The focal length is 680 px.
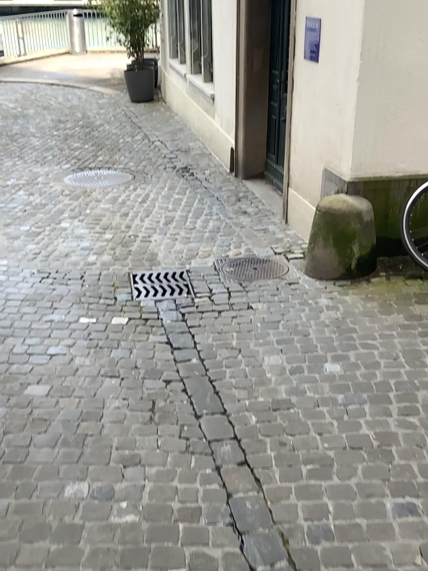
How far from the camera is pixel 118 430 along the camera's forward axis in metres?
2.74

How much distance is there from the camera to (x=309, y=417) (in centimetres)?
280

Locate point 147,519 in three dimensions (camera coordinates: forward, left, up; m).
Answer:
(2.22, 0.22, -0.77)

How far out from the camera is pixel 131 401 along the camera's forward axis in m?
2.96

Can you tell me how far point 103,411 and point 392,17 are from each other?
2.84 meters

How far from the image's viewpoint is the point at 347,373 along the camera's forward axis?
3.14 metres

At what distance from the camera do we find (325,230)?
429cm

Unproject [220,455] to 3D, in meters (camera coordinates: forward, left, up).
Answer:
(2.58, -0.03, -0.65)

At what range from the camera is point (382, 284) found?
4168 millimetres

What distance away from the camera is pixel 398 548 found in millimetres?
2058

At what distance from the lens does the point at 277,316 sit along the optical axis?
12.5 feet

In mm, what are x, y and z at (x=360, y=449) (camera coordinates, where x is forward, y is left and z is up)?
(2565, -557, -625)

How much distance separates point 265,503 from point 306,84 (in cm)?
340

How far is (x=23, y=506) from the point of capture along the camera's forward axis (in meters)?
2.27

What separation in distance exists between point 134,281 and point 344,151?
5.27 feet

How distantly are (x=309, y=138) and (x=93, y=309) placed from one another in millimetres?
2079
